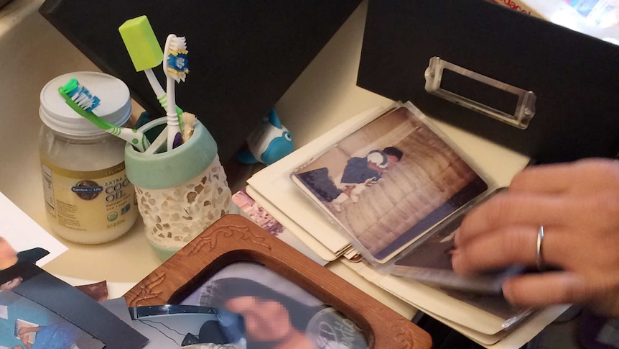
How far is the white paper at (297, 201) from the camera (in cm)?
58.3
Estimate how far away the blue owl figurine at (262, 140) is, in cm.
67.7
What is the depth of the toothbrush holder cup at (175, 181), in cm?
53.1
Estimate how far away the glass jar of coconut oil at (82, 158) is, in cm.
54.8
